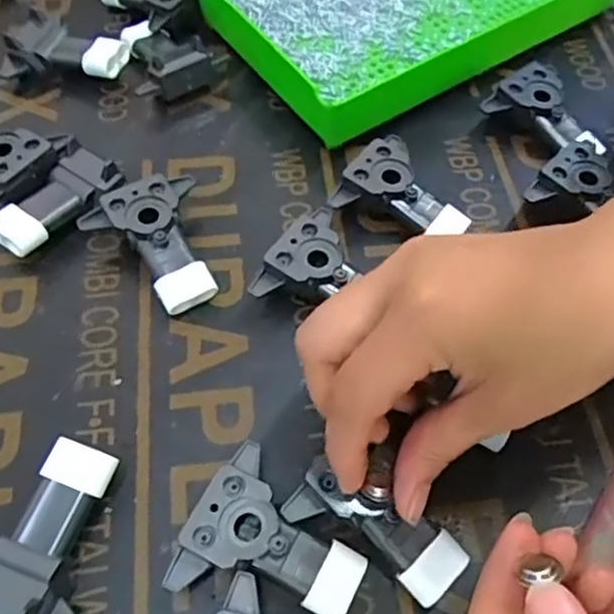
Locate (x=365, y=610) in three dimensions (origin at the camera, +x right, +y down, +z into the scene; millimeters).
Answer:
(22, 114, 238)

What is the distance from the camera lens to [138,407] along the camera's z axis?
282mm

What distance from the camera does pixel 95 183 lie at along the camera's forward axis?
1.058 feet

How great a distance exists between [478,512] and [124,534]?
0.141 metres

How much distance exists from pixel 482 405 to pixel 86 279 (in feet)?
0.667

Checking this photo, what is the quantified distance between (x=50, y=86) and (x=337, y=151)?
0.177 metres

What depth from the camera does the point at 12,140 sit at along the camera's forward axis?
0.326 m

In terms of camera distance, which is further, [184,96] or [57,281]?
[184,96]

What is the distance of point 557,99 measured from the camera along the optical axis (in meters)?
0.348

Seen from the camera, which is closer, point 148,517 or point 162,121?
point 148,517

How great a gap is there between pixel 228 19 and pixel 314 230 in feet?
0.509

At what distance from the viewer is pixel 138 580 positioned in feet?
0.805

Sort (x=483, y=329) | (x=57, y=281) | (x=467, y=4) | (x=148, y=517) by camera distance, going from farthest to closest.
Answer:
(x=467, y=4), (x=57, y=281), (x=148, y=517), (x=483, y=329)

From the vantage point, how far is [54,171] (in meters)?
0.328

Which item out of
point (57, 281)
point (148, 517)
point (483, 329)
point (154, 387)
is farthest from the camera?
point (57, 281)

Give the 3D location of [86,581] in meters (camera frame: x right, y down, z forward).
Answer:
(-0.083, 0.103, 0.245)

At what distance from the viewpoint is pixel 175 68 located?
1.172 ft

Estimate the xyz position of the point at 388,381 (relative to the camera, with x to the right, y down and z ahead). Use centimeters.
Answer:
(2.5, 2.3, 19.7)

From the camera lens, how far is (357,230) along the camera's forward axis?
329 mm

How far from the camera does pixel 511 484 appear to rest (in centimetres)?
26.0

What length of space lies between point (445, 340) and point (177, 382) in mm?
144

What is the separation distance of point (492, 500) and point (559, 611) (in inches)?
3.47

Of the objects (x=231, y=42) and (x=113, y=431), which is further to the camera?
(x=231, y=42)
